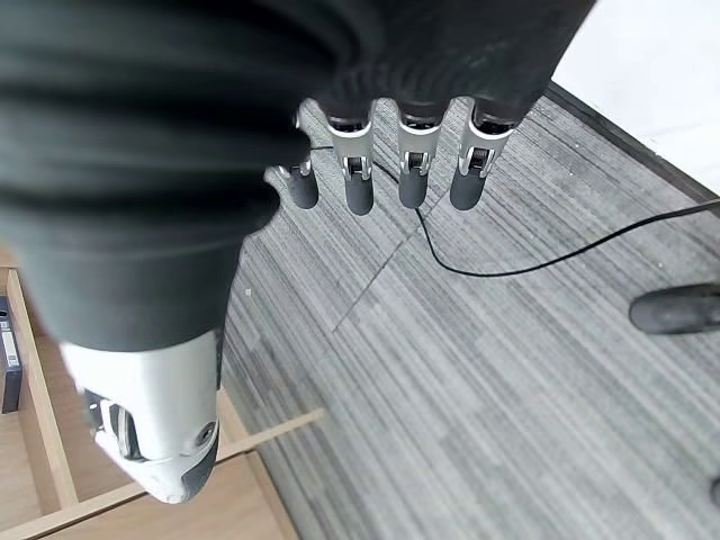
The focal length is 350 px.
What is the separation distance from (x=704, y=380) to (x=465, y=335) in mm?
335

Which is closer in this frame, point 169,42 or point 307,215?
point 169,42

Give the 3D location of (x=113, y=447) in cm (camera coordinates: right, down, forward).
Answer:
(-4.7, 3.3, 7.2)

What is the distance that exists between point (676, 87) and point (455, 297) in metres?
0.423

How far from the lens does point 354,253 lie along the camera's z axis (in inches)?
33.58

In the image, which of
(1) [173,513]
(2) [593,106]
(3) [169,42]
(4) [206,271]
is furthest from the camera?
(1) [173,513]

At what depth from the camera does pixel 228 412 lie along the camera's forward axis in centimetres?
118.3

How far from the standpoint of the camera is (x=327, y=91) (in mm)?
61

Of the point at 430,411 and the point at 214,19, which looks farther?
the point at 430,411

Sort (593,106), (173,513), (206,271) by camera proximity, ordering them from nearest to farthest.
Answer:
(206,271)
(593,106)
(173,513)

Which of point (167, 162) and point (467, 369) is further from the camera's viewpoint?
point (467, 369)

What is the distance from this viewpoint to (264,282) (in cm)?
108.5

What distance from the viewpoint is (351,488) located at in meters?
0.890

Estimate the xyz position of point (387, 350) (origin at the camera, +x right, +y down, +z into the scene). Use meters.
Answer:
(0.103, 0.144, 0.802)

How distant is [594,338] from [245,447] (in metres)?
0.689

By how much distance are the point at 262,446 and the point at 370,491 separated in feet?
1.406

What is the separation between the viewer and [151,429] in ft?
0.215

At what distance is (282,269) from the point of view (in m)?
1.024

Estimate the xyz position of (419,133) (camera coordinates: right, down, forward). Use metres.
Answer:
(0.027, -0.055, 0.126)

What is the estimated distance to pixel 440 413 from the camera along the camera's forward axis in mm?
725

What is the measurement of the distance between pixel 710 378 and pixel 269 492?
1.041 m

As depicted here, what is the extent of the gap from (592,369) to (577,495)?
21.1cm

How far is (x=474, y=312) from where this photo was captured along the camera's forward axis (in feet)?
2.212
